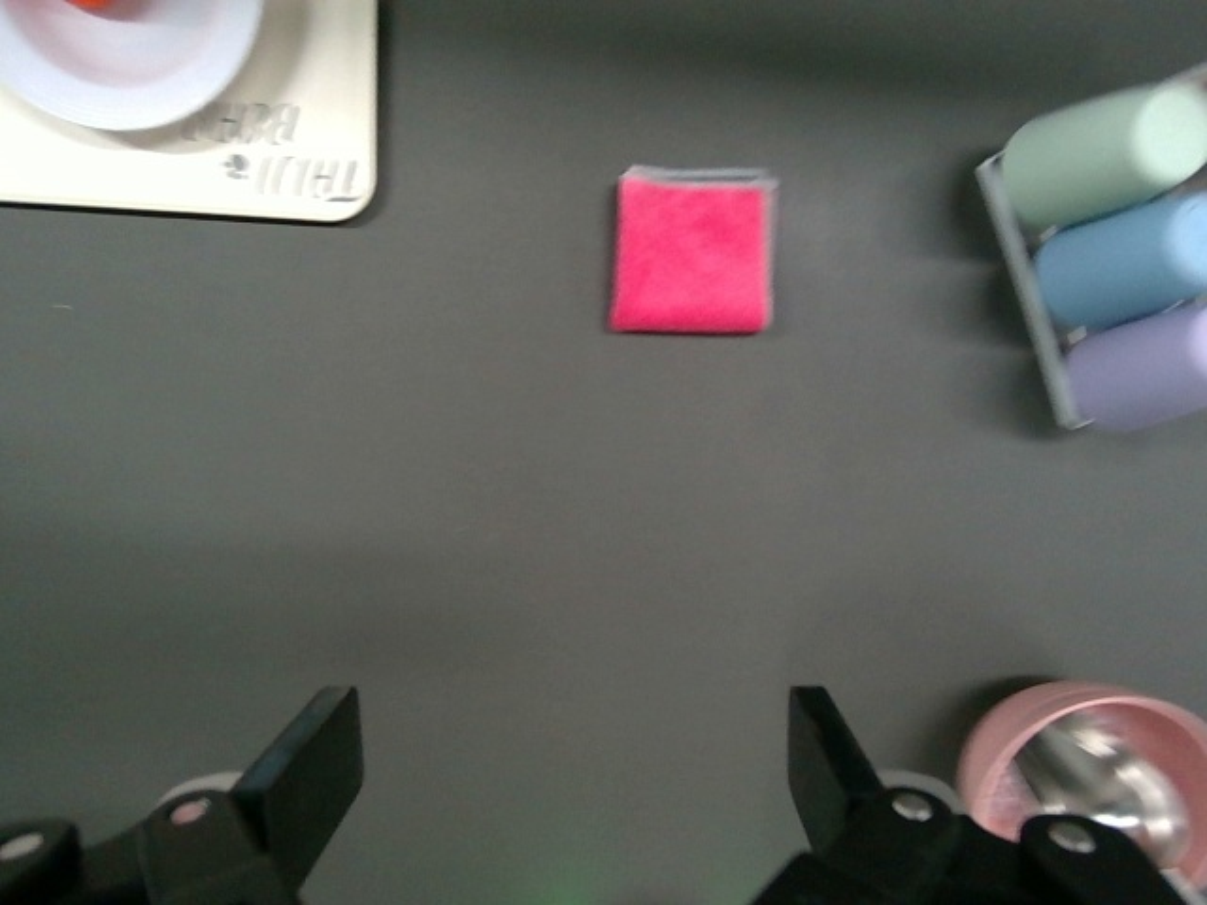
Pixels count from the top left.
Prompt: Measure the width of the pink cloth from the image. No need to be exact. Reply in plain English.
Response: 12 cm, roughly.

Prompt: I want to know how far the white plate @ [140, 65] is from the camera. No need to be exact. Reply in plain English.
Response: The camera is 54 cm from the white plate @ [140, 65].

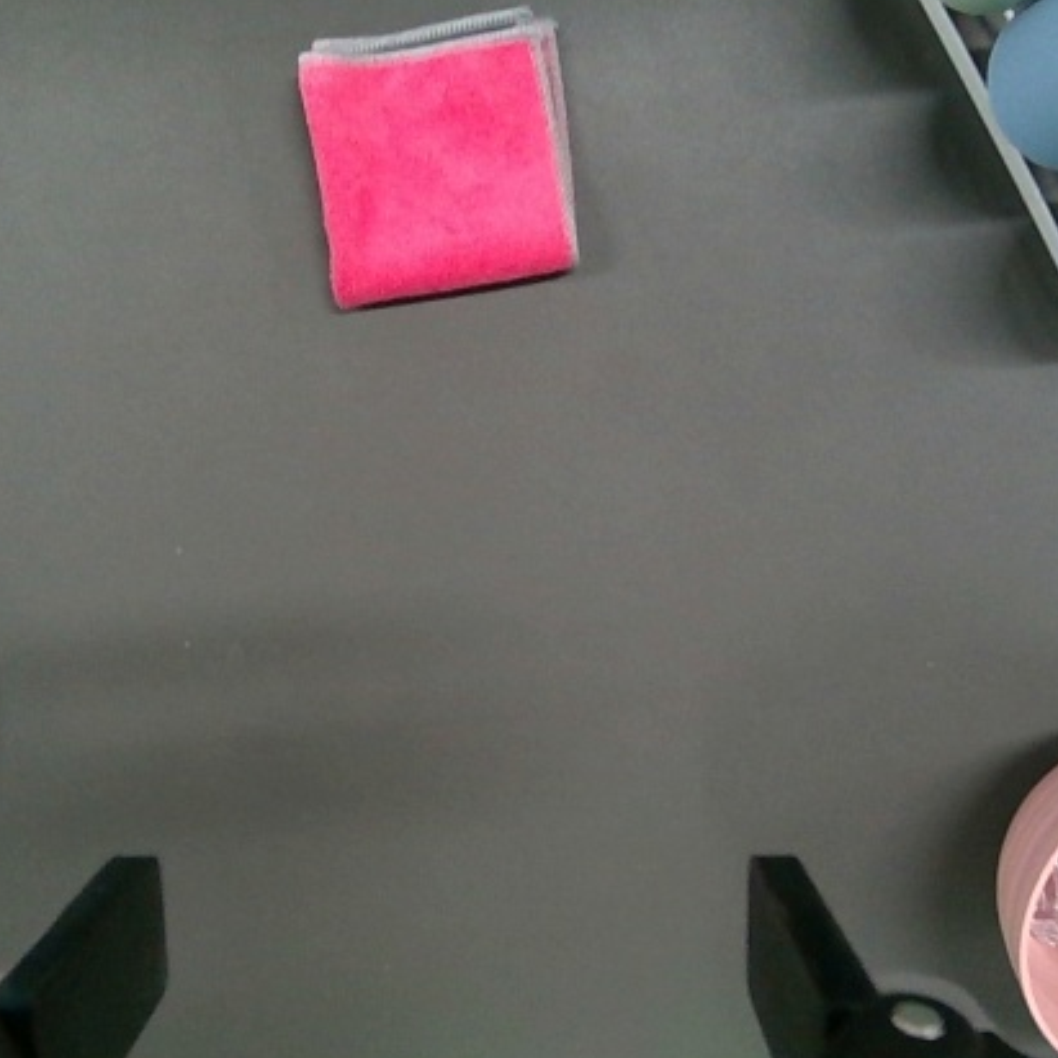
Prompt: I want to know how far the pink cloth is from the camera. No need to be exact. Reply in plain English.
Response: The camera is 47 cm from the pink cloth.

